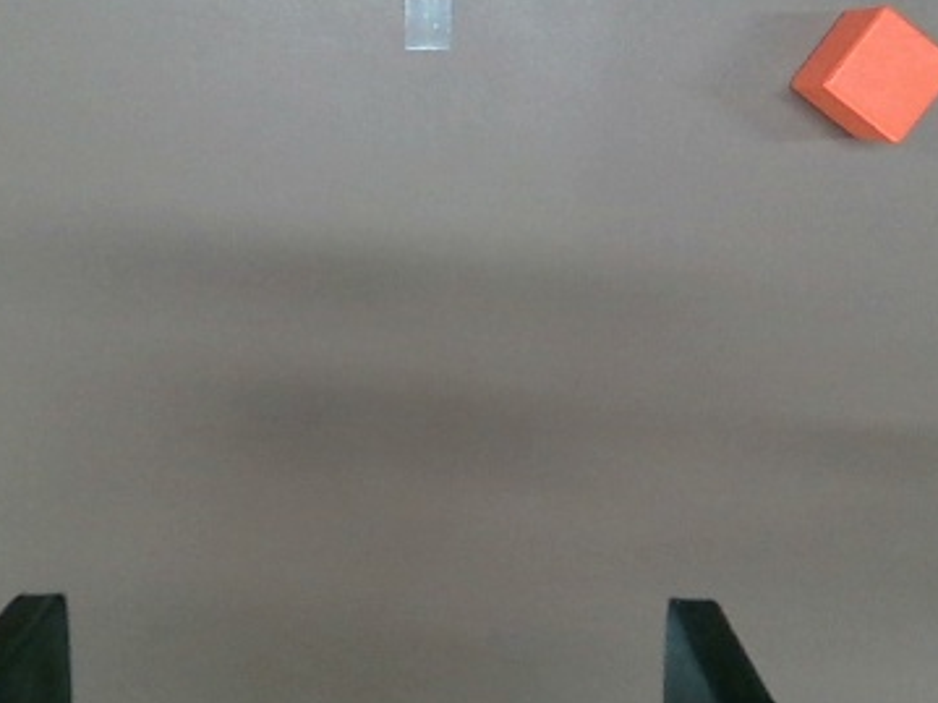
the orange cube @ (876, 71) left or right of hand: Right.
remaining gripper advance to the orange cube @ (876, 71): 342 millimeters.
